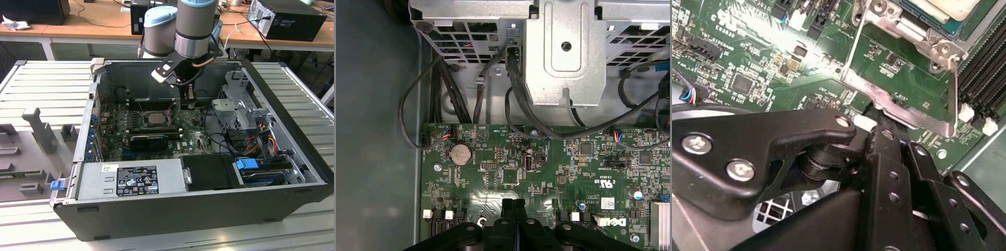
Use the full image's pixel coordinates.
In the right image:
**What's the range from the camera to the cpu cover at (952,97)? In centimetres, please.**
18.2 cm

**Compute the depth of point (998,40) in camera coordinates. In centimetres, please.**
17.2 cm

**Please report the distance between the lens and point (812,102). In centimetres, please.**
20.4 cm

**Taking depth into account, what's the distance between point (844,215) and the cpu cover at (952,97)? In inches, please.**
5.2 in

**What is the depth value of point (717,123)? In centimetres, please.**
8.3 cm

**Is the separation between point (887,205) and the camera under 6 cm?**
no

